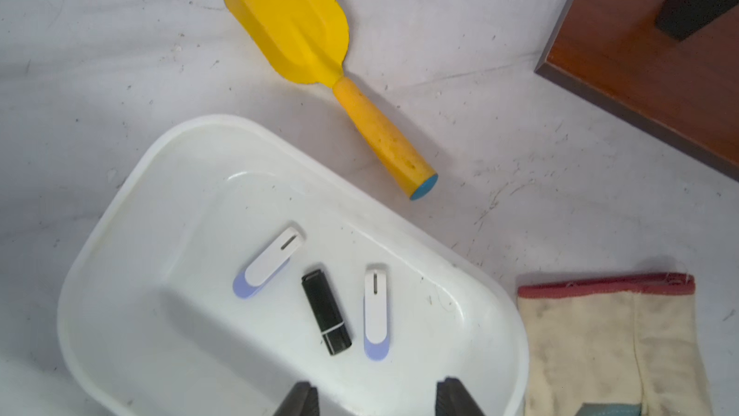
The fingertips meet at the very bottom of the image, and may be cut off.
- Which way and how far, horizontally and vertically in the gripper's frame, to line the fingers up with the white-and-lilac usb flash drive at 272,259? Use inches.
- 3.1 in left / 1.6 in down
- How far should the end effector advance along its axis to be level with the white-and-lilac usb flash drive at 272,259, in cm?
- roughly 13.3 cm
